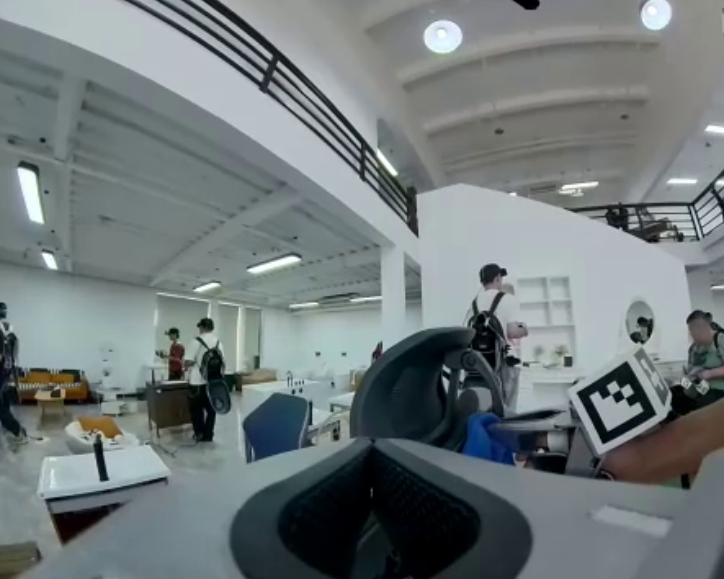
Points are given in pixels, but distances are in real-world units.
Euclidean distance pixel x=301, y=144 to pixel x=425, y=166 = 4.18 metres
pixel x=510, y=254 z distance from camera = 3.23 metres
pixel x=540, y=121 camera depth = 4.71 metres
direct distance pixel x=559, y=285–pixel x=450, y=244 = 1.70 metres
